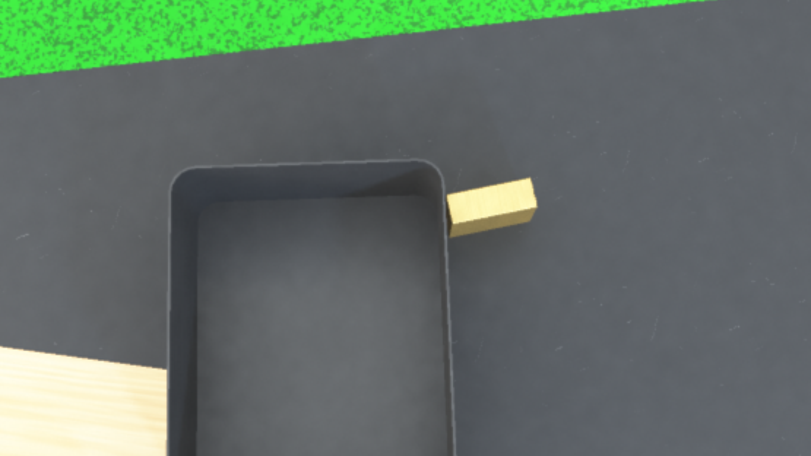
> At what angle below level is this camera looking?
77 deg.
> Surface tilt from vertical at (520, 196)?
90 deg.
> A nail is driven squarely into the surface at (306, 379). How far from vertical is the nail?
0 deg.
